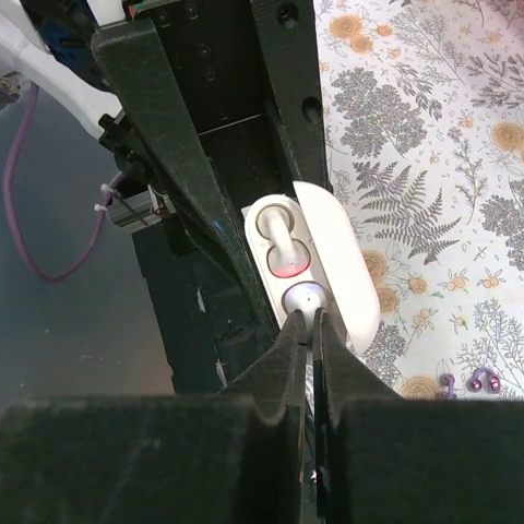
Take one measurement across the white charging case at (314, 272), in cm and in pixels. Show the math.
True span ~ 3.8 cm
Endpoints: (266, 290), (361, 255)
Span in the image = sqrt((361 - 266)**2 + (290 - 255)**2) = 101 px
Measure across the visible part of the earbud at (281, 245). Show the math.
True span ~ 2.8 cm
Endpoints: (263, 210), (296, 274)
Span in the image = sqrt((296 - 263)**2 + (274 - 210)**2) = 72 px
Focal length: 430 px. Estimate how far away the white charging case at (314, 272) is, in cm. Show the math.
Distance = focal length * true span / span in the image = 430 * 3.8 / 101 = 16.2 cm
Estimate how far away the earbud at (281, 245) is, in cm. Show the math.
Distance = focal length * true span / span in the image = 430 * 2.8 / 72 = 16.7 cm
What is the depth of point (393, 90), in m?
0.559
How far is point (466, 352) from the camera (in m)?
0.439
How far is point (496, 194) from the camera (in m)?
0.492
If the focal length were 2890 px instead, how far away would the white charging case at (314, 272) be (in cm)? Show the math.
Distance = focal length * true span / span in the image = 2890 * 3.8 / 101 = 108.7 cm
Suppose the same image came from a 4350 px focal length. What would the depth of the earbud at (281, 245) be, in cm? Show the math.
Distance = focal length * true span / span in the image = 4350 * 2.8 / 72 = 169.2 cm
